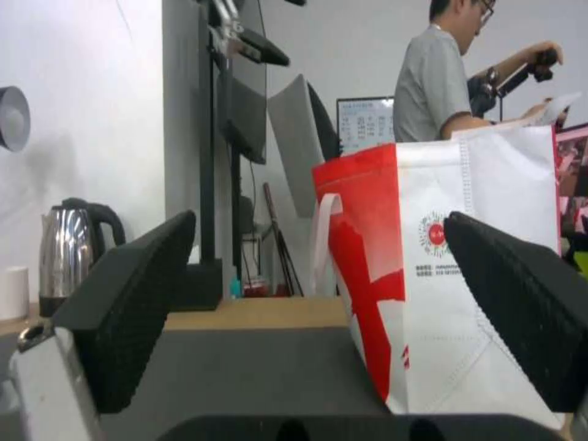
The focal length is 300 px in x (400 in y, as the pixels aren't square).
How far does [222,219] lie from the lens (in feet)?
4.468

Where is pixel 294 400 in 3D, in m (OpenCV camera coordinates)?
(-0.005, 0.202, 0.443)

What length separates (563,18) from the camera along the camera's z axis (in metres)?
2.703

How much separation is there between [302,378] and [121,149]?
0.766 meters

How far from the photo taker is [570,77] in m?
2.711

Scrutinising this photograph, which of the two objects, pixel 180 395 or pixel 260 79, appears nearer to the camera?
pixel 180 395

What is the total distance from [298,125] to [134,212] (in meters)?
1.140

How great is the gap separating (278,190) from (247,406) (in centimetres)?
268.2

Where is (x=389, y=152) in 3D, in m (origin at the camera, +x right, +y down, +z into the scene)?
(0.119, -0.068, 0.383)

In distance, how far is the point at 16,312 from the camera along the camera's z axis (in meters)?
0.737

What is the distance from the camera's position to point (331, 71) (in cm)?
290.9

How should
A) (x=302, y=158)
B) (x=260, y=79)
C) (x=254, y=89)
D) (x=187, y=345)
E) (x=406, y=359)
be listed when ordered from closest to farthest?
(x=406, y=359)
(x=187, y=345)
(x=254, y=89)
(x=260, y=79)
(x=302, y=158)

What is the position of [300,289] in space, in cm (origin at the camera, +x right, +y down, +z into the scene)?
(2.1, 49.6, 290.1)

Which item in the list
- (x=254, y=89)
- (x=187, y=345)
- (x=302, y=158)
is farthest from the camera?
(x=302, y=158)

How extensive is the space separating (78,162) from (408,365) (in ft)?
3.290

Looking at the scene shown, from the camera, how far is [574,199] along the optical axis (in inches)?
45.79

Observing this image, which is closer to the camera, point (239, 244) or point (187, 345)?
point (187, 345)

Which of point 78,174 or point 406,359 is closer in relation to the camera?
point 406,359

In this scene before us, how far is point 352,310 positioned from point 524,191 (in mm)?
244

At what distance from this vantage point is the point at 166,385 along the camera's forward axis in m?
0.474

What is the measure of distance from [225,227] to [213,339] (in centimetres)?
81.1

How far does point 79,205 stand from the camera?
80.1cm

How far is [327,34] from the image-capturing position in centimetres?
291.0
